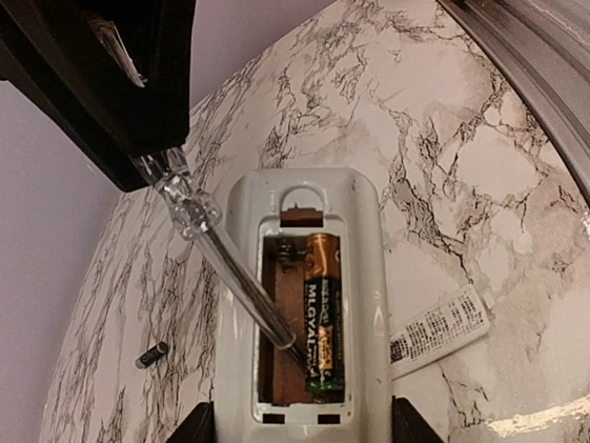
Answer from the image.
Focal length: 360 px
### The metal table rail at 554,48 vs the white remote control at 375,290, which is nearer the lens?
the white remote control

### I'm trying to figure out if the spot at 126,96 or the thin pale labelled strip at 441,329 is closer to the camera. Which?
the spot at 126,96

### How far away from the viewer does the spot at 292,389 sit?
~8.4 cm

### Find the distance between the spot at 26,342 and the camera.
~48.2 cm

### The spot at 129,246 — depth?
~48.7 cm

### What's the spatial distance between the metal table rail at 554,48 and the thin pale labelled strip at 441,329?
~19.8 cm

